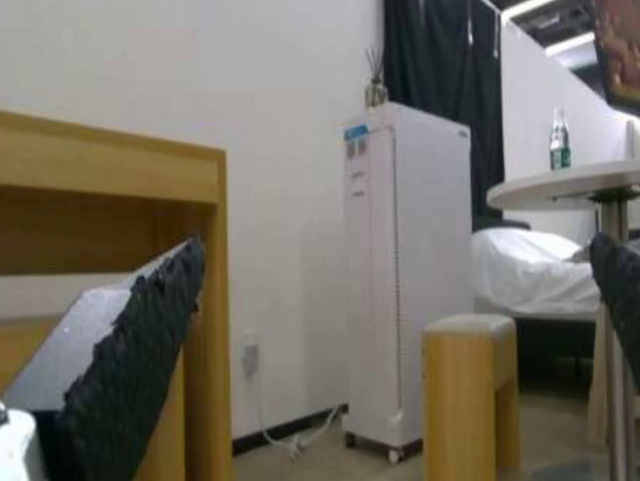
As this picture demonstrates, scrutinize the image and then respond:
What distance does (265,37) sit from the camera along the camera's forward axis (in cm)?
217.6

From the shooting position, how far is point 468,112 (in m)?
3.30

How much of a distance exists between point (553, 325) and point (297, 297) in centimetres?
132.3

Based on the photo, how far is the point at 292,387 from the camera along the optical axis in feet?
7.16

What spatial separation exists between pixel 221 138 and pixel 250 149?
5.66 inches

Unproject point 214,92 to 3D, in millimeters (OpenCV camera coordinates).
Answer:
(-422, -452, 1995)

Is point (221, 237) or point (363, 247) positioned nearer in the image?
point (221, 237)

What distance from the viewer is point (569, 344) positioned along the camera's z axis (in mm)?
2292

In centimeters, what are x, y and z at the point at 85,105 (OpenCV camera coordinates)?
(-77.6, -33.8, 166.6)

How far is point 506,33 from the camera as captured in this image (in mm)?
3736

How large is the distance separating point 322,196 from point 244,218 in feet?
1.50

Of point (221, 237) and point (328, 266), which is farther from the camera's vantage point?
point (328, 266)

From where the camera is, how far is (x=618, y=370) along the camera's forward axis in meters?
1.30

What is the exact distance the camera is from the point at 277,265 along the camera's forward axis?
2.16 metres

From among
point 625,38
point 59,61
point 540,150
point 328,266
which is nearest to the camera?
point 625,38

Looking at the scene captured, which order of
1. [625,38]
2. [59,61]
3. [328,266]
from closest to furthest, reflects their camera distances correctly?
[625,38] < [59,61] < [328,266]

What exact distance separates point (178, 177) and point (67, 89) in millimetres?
790

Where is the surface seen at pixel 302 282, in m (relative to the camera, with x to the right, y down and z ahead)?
(-0.073, 0.147, 2.247)

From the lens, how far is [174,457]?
115.6 cm

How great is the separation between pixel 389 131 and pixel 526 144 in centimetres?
264.3

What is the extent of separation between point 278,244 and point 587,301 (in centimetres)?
146.5

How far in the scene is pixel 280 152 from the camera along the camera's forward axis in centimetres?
220.2

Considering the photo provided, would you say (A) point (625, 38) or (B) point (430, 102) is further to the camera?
(B) point (430, 102)
